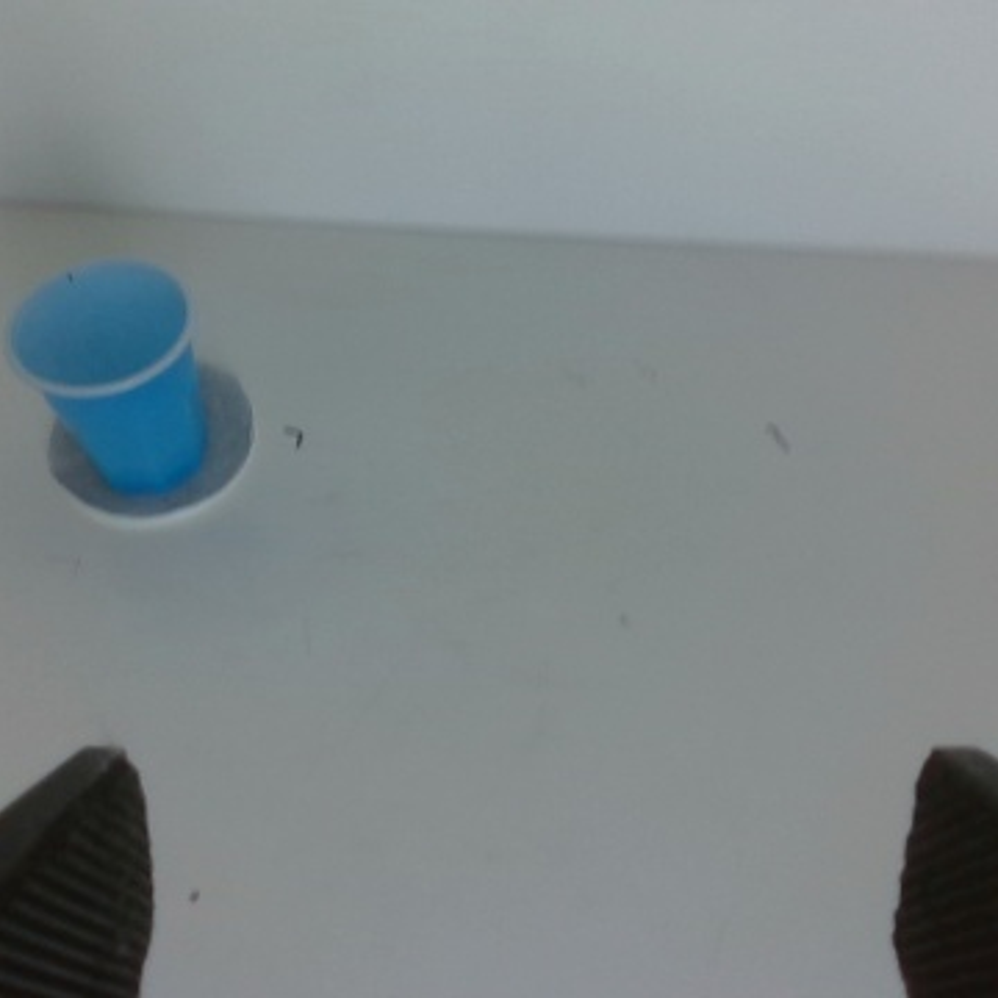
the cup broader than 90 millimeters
no
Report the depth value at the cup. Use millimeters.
475 millimeters
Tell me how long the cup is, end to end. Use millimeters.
94 millimeters
